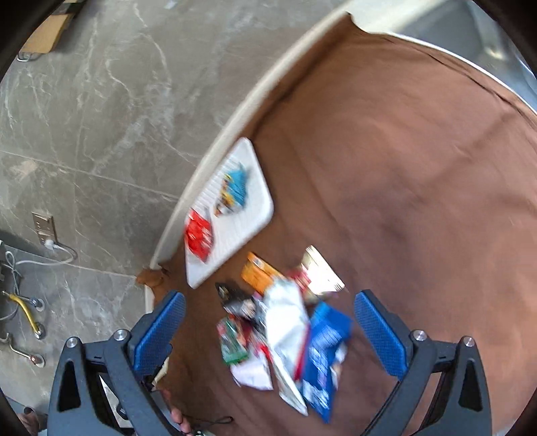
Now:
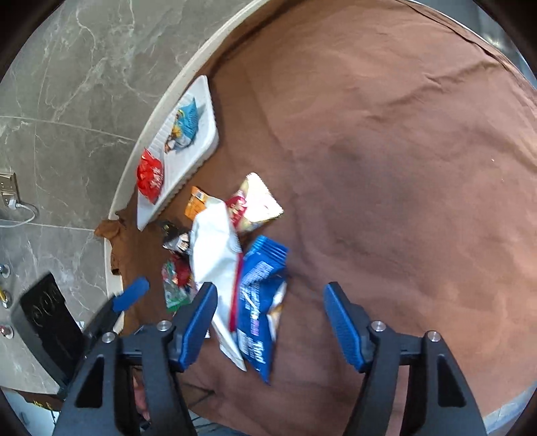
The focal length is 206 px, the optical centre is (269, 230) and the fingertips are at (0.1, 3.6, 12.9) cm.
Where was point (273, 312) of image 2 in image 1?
[335, 366]
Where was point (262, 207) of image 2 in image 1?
[325, 281]
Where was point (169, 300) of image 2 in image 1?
[227, 353]
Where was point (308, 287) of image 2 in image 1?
[365, 345]
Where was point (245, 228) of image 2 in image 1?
[311, 300]
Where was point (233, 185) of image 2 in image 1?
[292, 256]
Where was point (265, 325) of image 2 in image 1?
[329, 377]
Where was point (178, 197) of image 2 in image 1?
[232, 260]
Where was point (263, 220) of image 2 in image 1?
[326, 293]
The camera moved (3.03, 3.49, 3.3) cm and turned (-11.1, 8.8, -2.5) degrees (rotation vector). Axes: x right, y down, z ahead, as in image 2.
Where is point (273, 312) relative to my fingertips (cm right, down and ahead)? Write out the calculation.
In image 1: (335, 366)
Lens distortion: too large to triangulate
Estimated depth ≈ 16.5 cm
Right of the camera ≈ 0.3 cm
Down from the camera ≈ 6.9 cm
Offset = (right, down, depth) − fingertips = (0.3, 6.9, 16.5) − (0.1, 3.6, 12.9) = (0.2, 3.3, 3.6) cm
Is that point where the fingertips would close? no
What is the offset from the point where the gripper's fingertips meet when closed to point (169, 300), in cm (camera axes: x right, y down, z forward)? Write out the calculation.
In image 1: (227, 353)
Lens distortion: too large to triangulate
Estimated depth ≈ 27.6 cm
Right of the camera ≈ -15.2 cm
Down from the camera ≈ 10.6 cm
Offset = (right, down, depth) − fingertips = (-15.2, 10.6, 27.6) − (0.1, 3.6, 12.9) = (-15.3, 7.0, 14.7) cm
Is that point where the fingertips would close? no
